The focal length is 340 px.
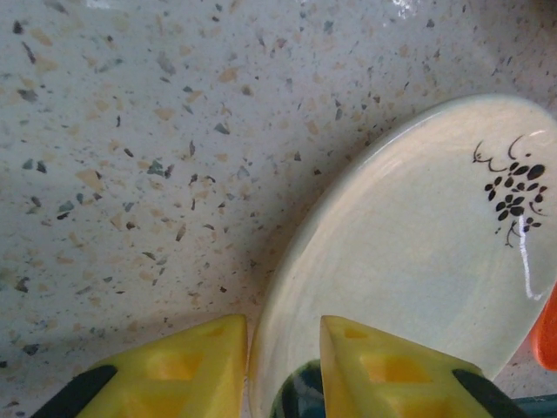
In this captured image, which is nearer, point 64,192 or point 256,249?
point 64,192

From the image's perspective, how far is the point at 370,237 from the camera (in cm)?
11.8

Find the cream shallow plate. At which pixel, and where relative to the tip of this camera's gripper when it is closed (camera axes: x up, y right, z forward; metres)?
(418,253), offset (0.016, 0.054, 0.040)

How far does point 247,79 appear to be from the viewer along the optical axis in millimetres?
81

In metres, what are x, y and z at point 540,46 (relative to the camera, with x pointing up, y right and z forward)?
(0.059, 0.096, 0.123)

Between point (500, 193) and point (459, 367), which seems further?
point (500, 193)

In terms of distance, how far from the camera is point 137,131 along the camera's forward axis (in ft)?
0.25

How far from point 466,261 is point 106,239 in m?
0.14

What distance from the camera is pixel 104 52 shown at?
0.07 meters

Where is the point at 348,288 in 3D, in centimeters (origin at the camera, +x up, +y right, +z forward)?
(-2.9, 2.5, 12.2)

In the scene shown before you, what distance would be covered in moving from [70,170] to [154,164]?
1.7cm

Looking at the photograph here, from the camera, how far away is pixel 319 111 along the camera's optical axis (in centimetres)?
9.3

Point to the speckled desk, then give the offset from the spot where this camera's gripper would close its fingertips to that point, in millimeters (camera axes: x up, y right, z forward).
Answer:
[131,131], offset (51, -34, -19)

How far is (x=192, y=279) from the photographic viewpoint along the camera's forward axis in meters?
0.09

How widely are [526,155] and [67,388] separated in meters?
0.15

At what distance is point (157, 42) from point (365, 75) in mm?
55

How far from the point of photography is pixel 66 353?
0.280 feet

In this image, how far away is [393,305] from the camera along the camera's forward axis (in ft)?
0.45

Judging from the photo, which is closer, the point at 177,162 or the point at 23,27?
the point at 23,27
